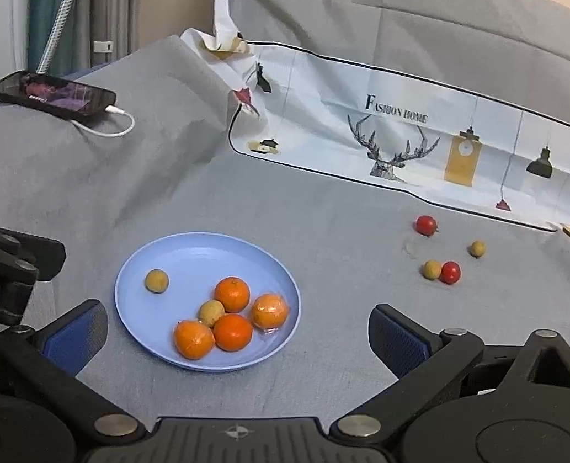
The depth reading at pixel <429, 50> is 699 millimeters.
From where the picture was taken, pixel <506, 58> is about 653 millimeters away.
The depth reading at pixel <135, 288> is 425 millimeters.
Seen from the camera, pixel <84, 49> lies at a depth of 902 millimeters.
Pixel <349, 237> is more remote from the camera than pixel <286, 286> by 133 millimeters.
